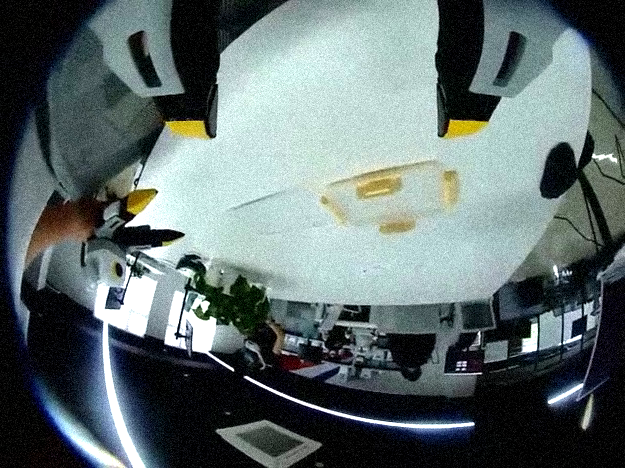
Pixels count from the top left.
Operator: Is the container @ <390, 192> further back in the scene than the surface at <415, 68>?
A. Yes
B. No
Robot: A.
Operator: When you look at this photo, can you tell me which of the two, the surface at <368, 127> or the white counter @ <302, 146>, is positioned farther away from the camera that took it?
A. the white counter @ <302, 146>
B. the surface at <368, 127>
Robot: A.
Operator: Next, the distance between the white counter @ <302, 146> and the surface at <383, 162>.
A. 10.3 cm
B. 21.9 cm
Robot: A.
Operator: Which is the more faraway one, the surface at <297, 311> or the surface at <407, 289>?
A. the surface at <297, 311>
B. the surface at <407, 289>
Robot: A.
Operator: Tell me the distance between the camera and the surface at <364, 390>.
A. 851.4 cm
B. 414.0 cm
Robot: B.
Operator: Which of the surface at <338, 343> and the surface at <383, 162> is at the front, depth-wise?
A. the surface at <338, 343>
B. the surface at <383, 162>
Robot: B.
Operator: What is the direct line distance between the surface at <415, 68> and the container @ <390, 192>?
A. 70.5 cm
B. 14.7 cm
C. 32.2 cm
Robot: B.
